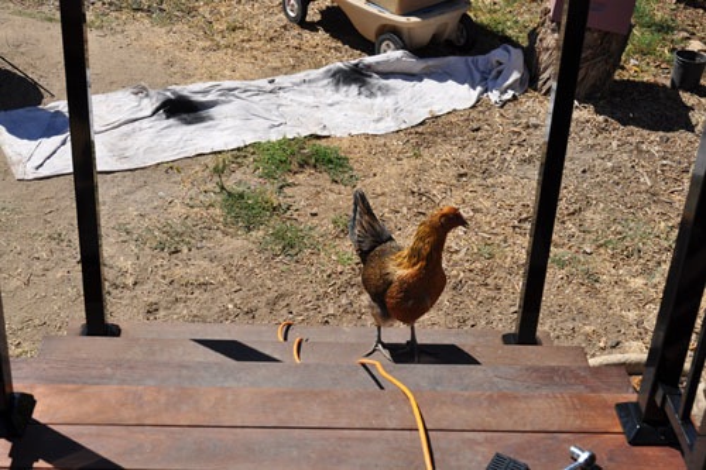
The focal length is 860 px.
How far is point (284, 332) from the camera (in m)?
3.38
